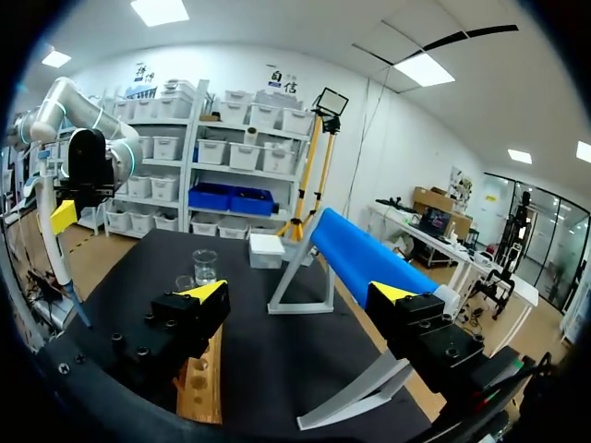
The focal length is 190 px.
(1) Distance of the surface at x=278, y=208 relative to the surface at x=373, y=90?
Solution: 2.20m
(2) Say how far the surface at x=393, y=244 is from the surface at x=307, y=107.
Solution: 2.31m
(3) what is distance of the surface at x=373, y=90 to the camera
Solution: 2.28m
